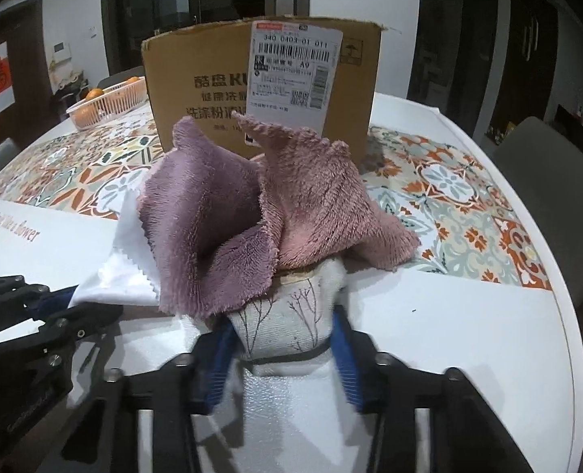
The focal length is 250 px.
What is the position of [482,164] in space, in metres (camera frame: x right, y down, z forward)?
(0.316, -0.123, 0.309)

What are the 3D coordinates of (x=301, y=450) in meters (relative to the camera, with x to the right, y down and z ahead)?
(0.006, 0.099, 0.084)

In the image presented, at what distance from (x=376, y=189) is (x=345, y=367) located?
181 millimetres

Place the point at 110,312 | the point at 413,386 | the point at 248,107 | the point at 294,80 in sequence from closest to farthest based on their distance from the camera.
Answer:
the point at 413,386 → the point at 110,312 → the point at 294,80 → the point at 248,107

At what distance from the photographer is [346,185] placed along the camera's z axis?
0.12 metres

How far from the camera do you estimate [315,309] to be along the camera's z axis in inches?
4.42

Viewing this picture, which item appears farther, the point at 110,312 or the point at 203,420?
the point at 110,312

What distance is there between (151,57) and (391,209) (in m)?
0.28

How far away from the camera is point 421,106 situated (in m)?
0.52

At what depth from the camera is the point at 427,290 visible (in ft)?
0.49

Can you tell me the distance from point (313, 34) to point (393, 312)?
0.686 feet

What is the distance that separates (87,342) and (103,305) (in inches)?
1.33

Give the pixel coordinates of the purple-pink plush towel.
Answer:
[238, 219]

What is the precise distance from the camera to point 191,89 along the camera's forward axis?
0.652 feet

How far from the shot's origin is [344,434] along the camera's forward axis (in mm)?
89

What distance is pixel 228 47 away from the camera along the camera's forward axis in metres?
0.16

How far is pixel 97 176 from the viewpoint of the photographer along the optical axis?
0.823 feet

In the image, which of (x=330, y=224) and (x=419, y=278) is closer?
(x=330, y=224)
